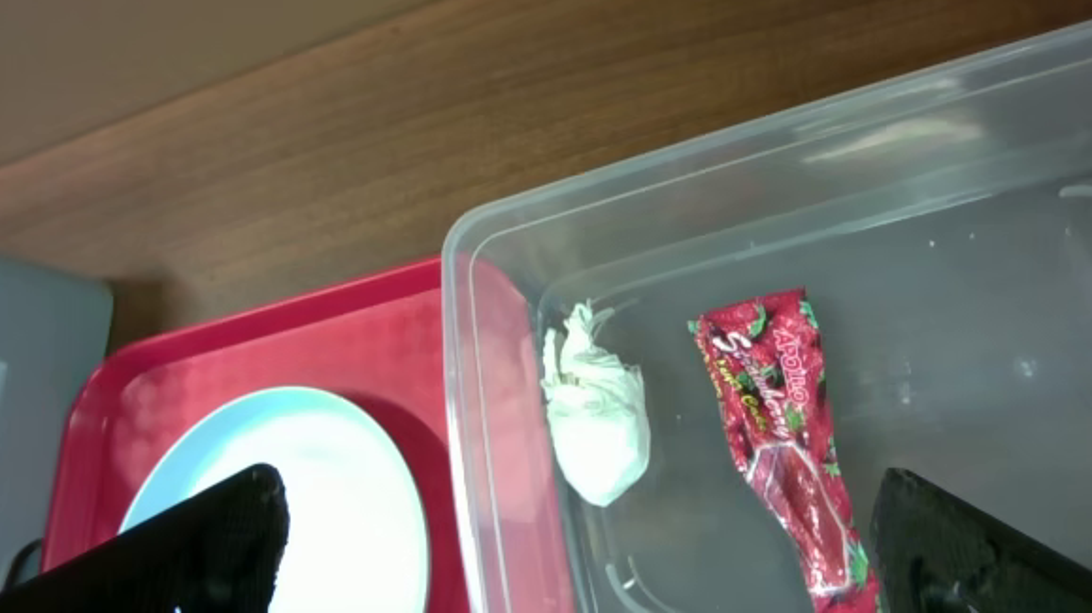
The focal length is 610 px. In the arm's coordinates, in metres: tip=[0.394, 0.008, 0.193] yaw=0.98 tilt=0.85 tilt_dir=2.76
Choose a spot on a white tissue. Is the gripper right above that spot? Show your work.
White tissue: at (591, 385)
Going straight down, the gripper lands at: (682, 516)
Error right in the image: about -0.034 m
Error up in the image: about 0.054 m
Image right, in the arm's axes = (cos(yaw), sin(yaw)) = (cos(0.98), sin(0.98)) = (0.557, 0.830)
Image up, in the arm's axes = (-sin(yaw), cos(yaw)) = (-0.830, 0.557)
Move = error right * image right + error up * image up = -0.034 * (0.557, 0.830) + 0.054 * (-0.830, 0.557) = (-0.064, 0.002) m
Goal = tip + move = (0.394, 0.008) + (-0.064, 0.002) = (0.330, 0.010) m
Distance to move = sqrt((-0.064)^2 + 0.002^2) = 0.064 m
Lined up (within 0.02 m)? 0.064 >= 0.02, so no
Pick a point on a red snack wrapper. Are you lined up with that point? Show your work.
Red snack wrapper: at (755, 336)
Going straight down, the gripper lands at: (682, 516)
Error right in the image: about 0.040 m
Error up in the image: about 0.077 m
Image right, in the arm's axes = (cos(yaw), sin(yaw)) = (cos(0.98), sin(0.98)) = (0.557, 0.830)
Image up, in the arm's axes = (-sin(yaw), cos(yaw)) = (-0.830, 0.557)
Move = error right * image right + error up * image up = 0.040 * (0.557, 0.830) + 0.077 * (-0.830, 0.557) = (-0.042, 0.076) m
Goal = tip + move = (0.394, 0.008) + (-0.042, 0.076) = (0.352, 0.084) m
Distance to move = sqrt((-0.042)^2 + 0.076^2) = 0.087 m
Lined up (within 0.02 m)? 0.087 >= 0.02, so no
